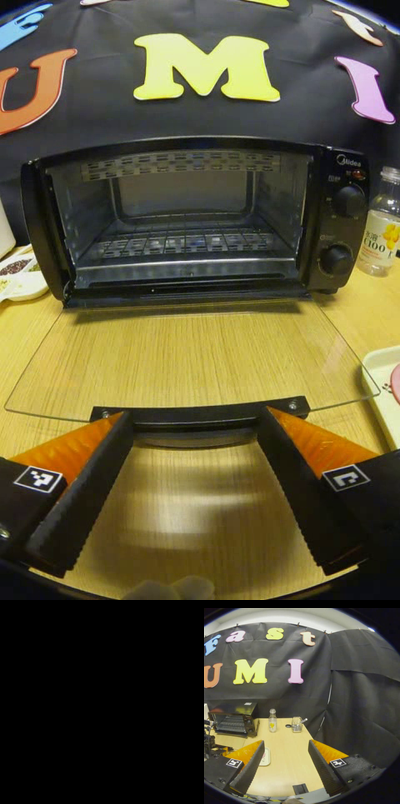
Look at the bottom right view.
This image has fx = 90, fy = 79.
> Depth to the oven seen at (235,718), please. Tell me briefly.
The oven seen at (235,718) sits 58.4 cm from the camera.
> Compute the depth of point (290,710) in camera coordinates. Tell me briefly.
The picture puts point (290,710) at a depth of 92.9 cm.
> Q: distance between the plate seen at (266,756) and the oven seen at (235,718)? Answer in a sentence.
Taking depth into account, the plate seen at (266,756) and the oven seen at (235,718) are 48.6 cm apart.
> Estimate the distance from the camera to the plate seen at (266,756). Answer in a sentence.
The picture puts the plate seen at (266,756) at a depth of 36.2 cm.
